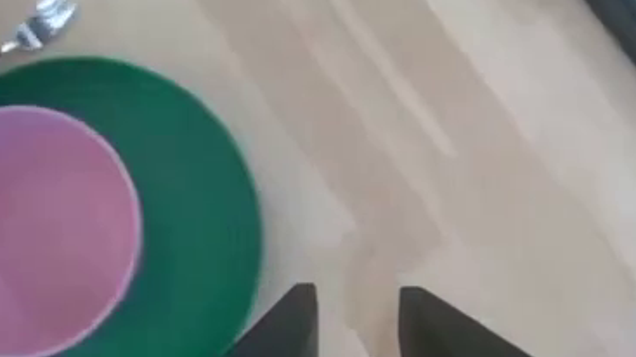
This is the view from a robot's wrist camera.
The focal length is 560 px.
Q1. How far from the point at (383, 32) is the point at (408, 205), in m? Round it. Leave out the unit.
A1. 0.13

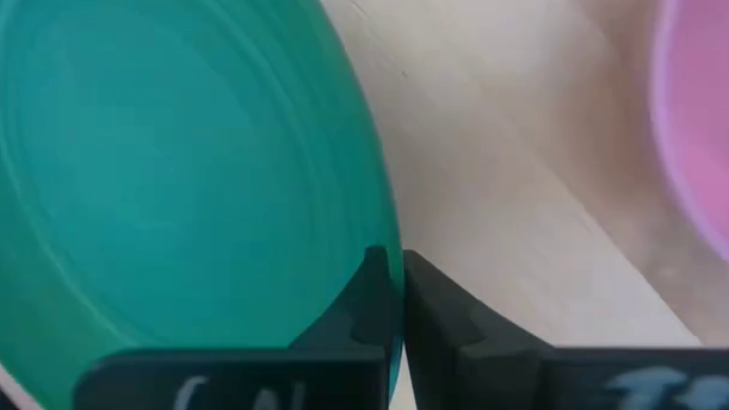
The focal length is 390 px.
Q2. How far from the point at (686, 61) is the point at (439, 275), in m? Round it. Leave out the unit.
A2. 0.14

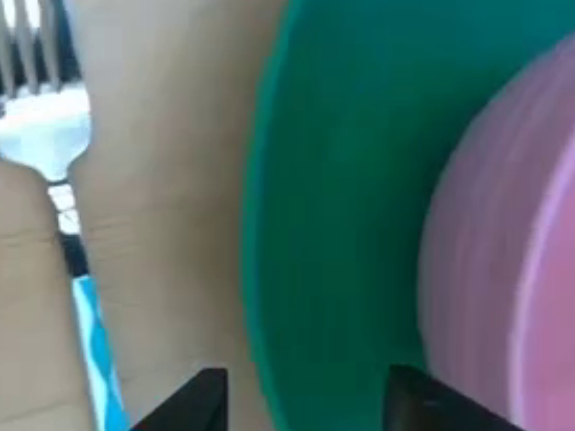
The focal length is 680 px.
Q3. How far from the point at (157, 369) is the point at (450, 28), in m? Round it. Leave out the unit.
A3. 0.13

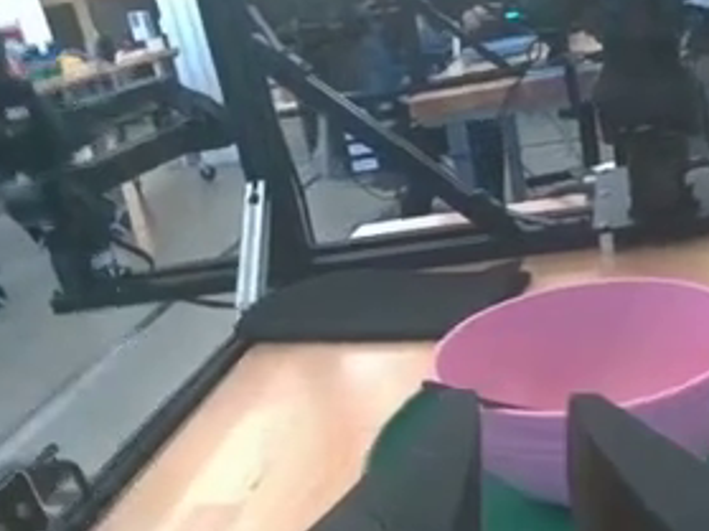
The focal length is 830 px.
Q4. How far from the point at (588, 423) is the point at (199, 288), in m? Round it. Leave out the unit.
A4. 0.78

